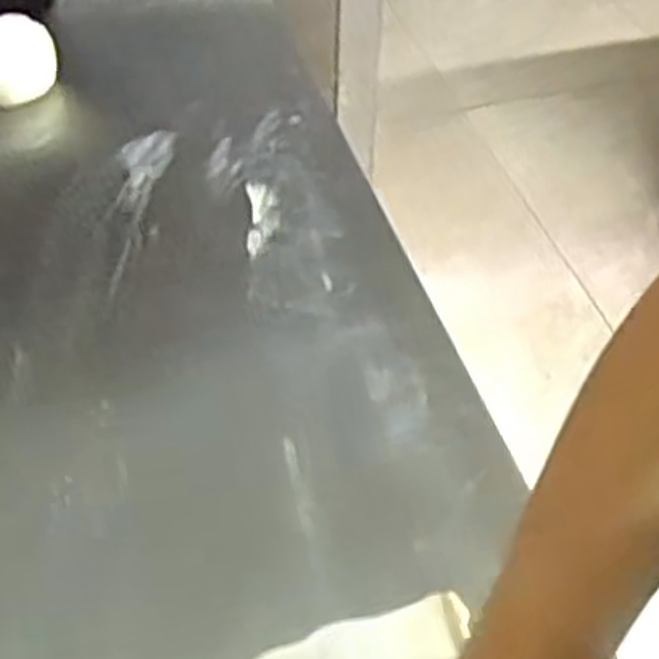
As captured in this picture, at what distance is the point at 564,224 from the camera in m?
2.004

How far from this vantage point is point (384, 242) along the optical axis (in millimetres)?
727

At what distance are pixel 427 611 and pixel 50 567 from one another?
9.07 inches

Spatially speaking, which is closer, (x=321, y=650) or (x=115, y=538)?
(x=321, y=650)

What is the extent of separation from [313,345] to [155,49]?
46.9 cm

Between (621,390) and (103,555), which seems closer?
(621,390)

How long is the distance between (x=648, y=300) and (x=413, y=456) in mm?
234

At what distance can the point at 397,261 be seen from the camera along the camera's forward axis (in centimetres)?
71.4

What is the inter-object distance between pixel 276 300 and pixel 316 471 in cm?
14.7

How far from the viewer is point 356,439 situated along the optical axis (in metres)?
0.608

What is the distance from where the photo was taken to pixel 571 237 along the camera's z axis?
1.989m

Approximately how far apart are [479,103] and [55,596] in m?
1.727

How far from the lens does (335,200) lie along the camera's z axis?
75.4 centimetres

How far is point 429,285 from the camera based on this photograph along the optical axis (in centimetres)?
177.6

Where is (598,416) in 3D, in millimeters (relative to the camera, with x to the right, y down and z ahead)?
(109, 35, 400)

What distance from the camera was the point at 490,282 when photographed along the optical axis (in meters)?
1.822

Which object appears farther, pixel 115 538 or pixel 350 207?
pixel 350 207

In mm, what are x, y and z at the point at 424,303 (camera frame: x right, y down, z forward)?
(65, -17, 685)

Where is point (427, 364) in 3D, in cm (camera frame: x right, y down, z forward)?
(6.4, 2.3, 64.6)

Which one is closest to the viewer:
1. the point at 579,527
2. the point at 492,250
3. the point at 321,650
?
the point at 579,527

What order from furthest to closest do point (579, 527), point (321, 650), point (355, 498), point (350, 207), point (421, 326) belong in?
point (350, 207) > point (421, 326) > point (355, 498) > point (321, 650) > point (579, 527)

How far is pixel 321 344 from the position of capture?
2.194 feet
